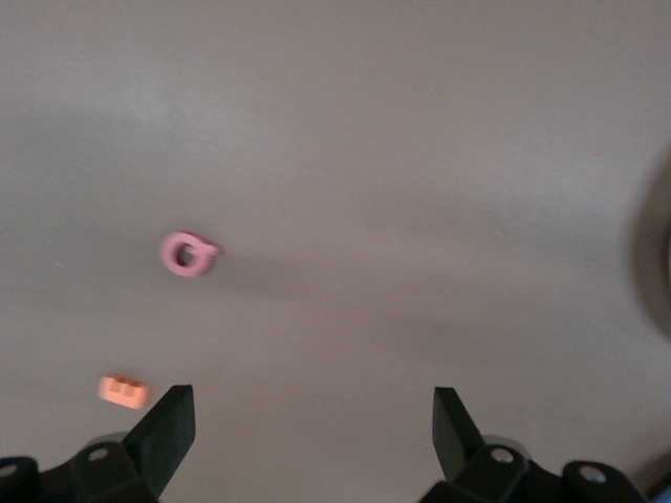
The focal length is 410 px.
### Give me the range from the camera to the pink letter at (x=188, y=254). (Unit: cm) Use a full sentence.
The pink letter at (x=188, y=254) appears at a camera distance of 30.4cm.

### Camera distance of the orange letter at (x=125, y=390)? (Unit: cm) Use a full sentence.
The orange letter at (x=125, y=390) is at a depth of 32.2cm.

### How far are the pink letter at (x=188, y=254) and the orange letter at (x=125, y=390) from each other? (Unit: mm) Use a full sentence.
The estimated distance from the orange letter at (x=125, y=390) to the pink letter at (x=188, y=254) is 125mm.

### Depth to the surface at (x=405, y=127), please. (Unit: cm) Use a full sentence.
From the lens, the surface at (x=405, y=127) is about 28.0cm away.

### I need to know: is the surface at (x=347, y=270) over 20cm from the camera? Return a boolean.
True

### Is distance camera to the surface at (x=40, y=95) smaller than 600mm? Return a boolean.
True

